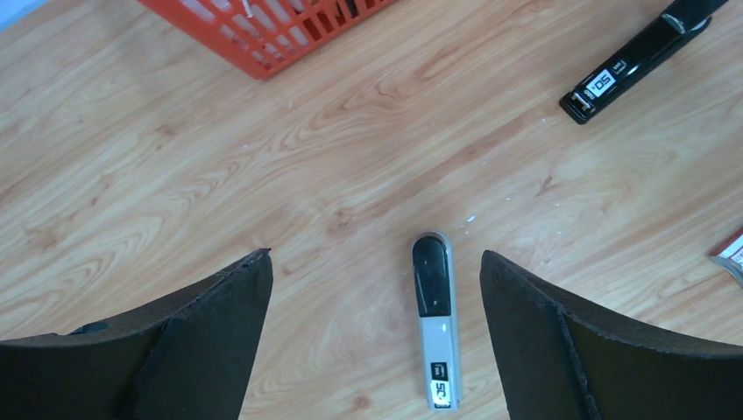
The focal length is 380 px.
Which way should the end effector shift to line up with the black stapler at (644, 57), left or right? right
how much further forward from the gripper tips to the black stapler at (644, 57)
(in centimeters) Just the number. 21.1
